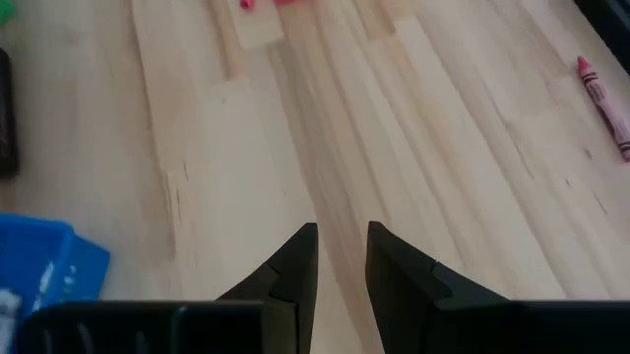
left/right distance from the fingertips to the pink crayon at pixel (x=615, y=117)
Give it in centimeters. -> right: 22.4 centimeters
How far forward must the end effector still travel before its fingertips draw level with the pink crayon at pixel (x=615, y=117)? Give it in centimeters. -> 15.0 centimeters
